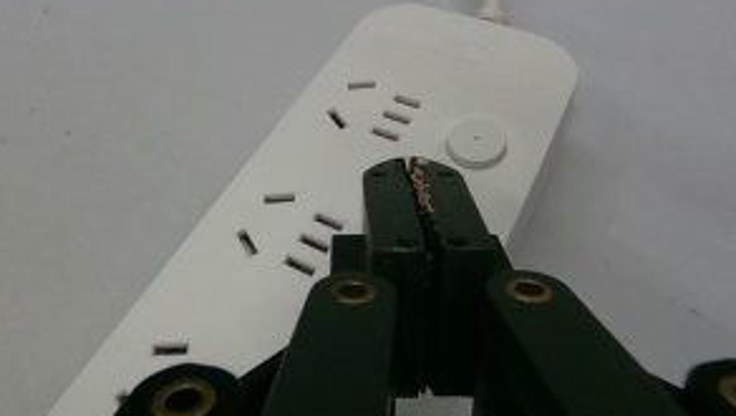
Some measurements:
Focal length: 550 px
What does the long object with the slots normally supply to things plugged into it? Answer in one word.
Electricity
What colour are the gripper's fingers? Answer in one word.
Black
Estimate depth: the round button located at (x=475, y=144). [centimetres]
Its depth is about 13.6 cm.
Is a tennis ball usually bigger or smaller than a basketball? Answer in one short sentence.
A tennis ball is much smaller than a basketball.
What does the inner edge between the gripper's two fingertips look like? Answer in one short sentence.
It has a rough, flaky tan or brownish strip along it.
